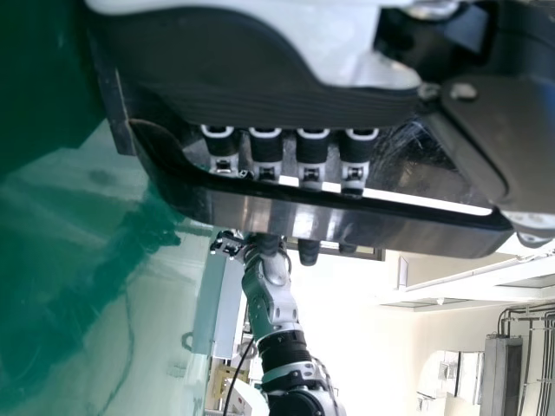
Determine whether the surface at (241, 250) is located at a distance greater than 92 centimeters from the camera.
No
